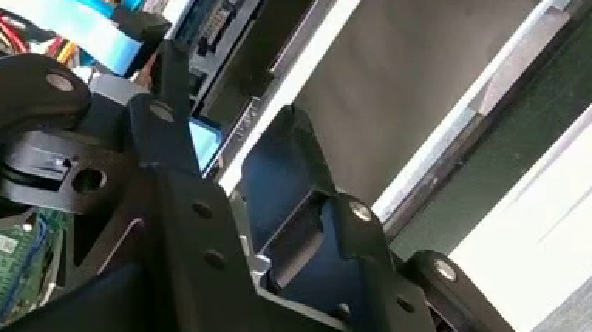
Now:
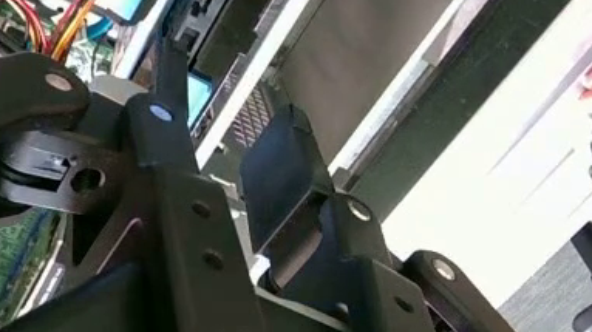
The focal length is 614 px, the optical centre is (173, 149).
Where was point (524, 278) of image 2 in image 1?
[549, 311]
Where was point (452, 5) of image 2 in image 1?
[506, 46]
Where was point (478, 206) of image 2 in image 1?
[501, 235]
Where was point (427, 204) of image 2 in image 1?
hidden
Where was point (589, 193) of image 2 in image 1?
out of view
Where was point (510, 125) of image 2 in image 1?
hidden
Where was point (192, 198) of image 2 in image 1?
on the gripper
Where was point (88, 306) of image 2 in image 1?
on the gripper
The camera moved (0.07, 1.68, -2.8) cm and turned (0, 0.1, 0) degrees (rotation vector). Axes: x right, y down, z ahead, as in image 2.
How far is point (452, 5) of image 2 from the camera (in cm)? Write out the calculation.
In image 1: (506, 46)
Lens distortion: small
Corrected for the turn = (506, 46) rotated by (0, -0.1, 0) degrees = (505, 46)
Disparity in x = 505 − 452 = 53 px
Pixels from centre = 505 − 173 = 332 px
Depth = (focal length × move right − pixels from centre × move ahead) / disparity = (614 × 0.07 − 332 × (-2.8)) / 53 = (42.98 − (-929.6)) / 53 = 972.58 / 53 = 18.4 cm
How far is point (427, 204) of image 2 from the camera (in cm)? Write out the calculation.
In image 1: hidden, so can't triangulate
Depth by eye ≈ 42.6 cm
